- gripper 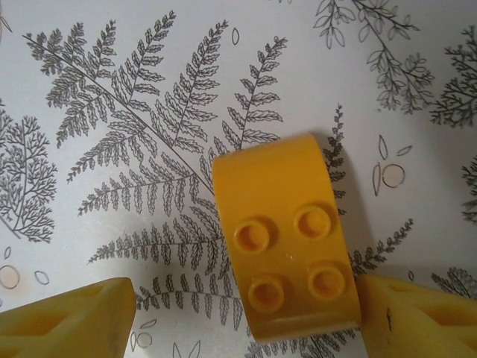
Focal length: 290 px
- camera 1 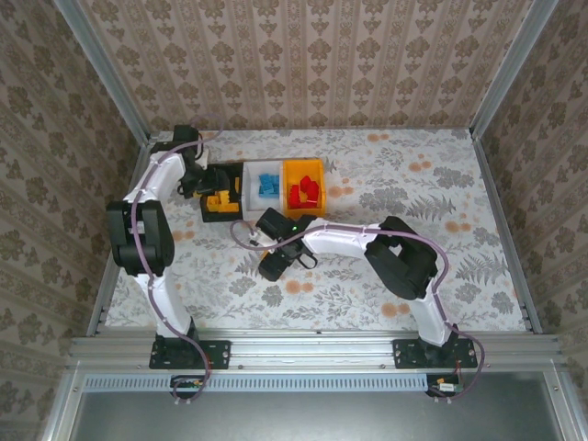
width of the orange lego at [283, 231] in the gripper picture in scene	3.1 cm.
